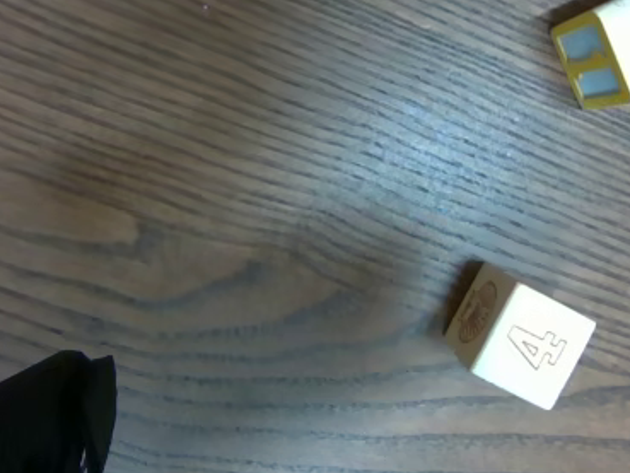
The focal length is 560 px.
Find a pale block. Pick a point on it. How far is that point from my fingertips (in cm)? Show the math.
Where the fingertips would meet: at (362, 386), depth ≈ 9.5 cm
Pale block: at (519, 335), depth ≈ 16.3 cm
Ahead = object depth − fingertip depth = 16.3 − 9.5 = 6.8 cm
Right of the fingertips ≈ 4.5 cm
Down from the fingertips ≈ 0.9 cm
Total distance = √(ahead² + right² + down²) = √(6.8² + 4.5² + 0.9²) = 8.2 cm
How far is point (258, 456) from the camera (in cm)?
18.5
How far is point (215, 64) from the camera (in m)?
0.174
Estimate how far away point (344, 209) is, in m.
0.183
